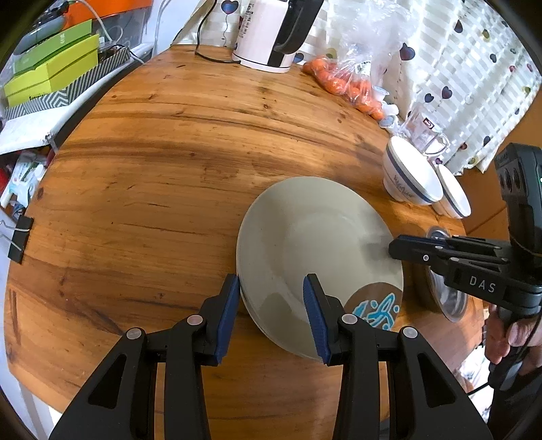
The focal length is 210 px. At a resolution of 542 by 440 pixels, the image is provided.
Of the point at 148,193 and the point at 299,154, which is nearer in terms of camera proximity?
the point at 148,193

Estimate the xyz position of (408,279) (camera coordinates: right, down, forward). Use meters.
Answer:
(0.167, 0.063, 0.205)

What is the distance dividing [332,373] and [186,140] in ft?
0.876

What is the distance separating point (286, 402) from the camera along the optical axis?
115mm

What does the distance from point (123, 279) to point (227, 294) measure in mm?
92

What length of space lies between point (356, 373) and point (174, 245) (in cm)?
14.6

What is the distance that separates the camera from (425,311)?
0.192 m

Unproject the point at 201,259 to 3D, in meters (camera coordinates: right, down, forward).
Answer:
(-0.052, 0.025, 0.152)

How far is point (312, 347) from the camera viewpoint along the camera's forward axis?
0.115 m

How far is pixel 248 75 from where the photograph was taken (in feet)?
1.072

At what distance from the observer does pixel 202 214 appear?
6.64 inches

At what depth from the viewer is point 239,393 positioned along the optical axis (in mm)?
112

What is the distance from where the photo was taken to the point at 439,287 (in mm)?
214

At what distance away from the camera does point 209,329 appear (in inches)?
2.88

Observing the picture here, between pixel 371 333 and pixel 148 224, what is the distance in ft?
0.549

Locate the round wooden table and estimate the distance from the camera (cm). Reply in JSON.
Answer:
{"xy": [152, 176], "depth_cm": 17.0}

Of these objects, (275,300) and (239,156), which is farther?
(239,156)

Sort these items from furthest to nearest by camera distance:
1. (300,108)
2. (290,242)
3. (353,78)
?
(353,78)
(300,108)
(290,242)
